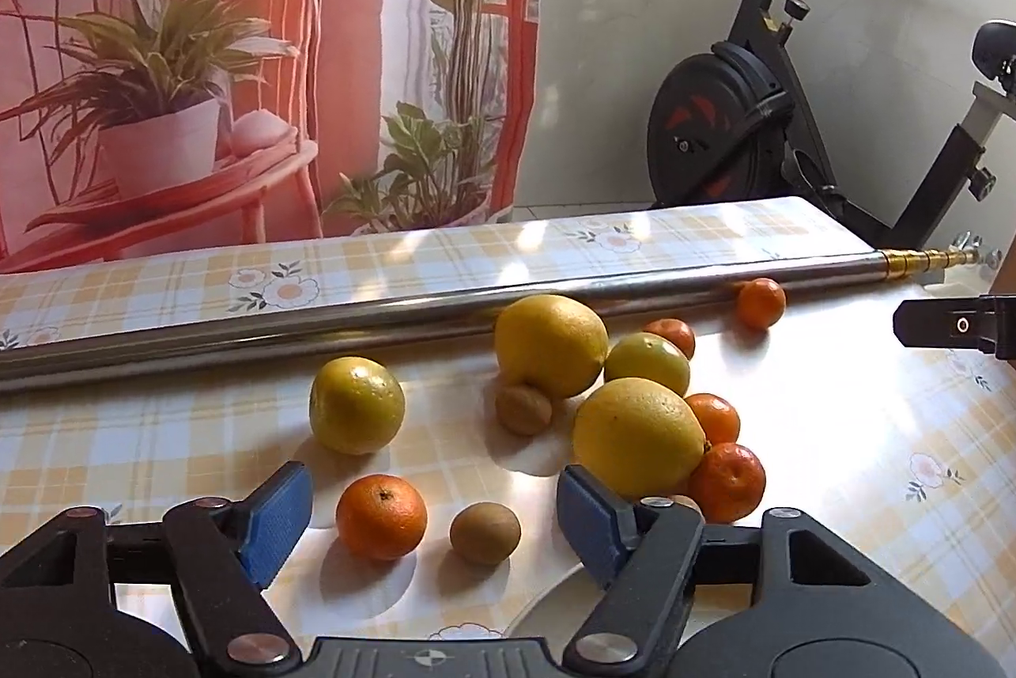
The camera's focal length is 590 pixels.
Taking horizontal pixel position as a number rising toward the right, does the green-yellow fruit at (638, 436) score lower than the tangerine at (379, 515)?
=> no
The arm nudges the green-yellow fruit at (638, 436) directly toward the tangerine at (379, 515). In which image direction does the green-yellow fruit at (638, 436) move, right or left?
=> left
